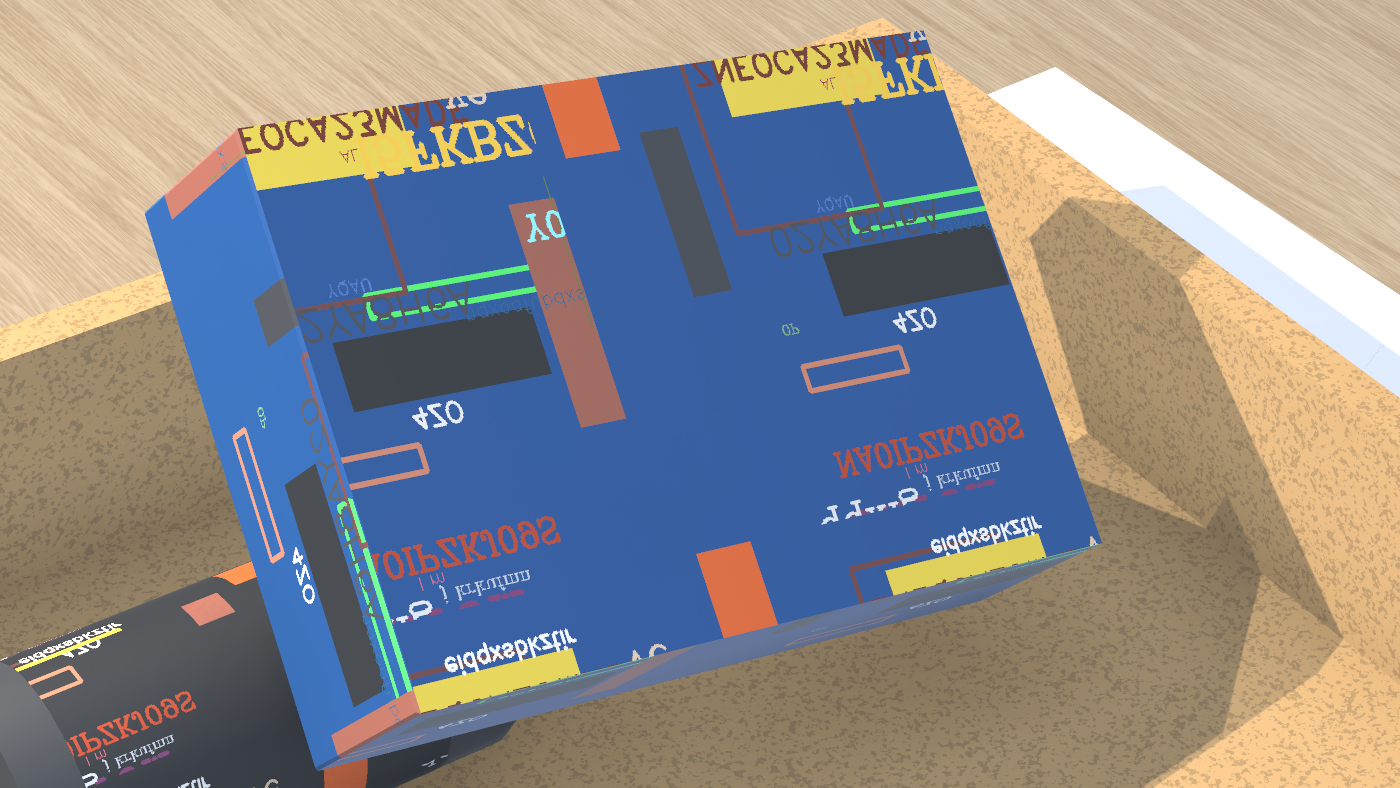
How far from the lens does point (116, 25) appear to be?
3.037 meters

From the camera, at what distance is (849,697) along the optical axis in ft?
3.279

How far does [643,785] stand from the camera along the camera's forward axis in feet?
3.186

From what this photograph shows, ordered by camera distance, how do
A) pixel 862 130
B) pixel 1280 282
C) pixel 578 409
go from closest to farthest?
pixel 578 409 < pixel 862 130 < pixel 1280 282

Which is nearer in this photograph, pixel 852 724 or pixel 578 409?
pixel 578 409

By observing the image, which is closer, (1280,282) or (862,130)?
(862,130)

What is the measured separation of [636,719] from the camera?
3.253 ft

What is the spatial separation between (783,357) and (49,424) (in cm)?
20.7

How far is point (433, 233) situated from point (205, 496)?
0.188 m

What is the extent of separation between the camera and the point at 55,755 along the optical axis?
888 mm

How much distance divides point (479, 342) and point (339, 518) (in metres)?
0.057

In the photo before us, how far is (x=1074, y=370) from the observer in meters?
1.087

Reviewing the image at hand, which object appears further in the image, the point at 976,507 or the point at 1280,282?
the point at 1280,282

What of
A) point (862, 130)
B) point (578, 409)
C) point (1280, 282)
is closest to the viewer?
point (578, 409)

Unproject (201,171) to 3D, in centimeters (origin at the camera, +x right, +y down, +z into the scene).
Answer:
(-11.8, -5.2, 89.7)

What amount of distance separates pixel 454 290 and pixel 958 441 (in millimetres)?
143

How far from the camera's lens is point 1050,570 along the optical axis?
104.2 centimetres

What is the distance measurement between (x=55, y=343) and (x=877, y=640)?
23.2 centimetres

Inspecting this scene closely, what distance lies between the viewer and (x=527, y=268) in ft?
2.987

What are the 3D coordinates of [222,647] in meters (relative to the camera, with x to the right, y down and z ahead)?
(-0.115, 0.061, 0.914)

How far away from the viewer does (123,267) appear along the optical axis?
2768 mm

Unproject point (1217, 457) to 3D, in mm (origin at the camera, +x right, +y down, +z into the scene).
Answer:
(142, 17, 1042)

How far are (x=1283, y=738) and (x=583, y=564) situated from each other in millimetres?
209
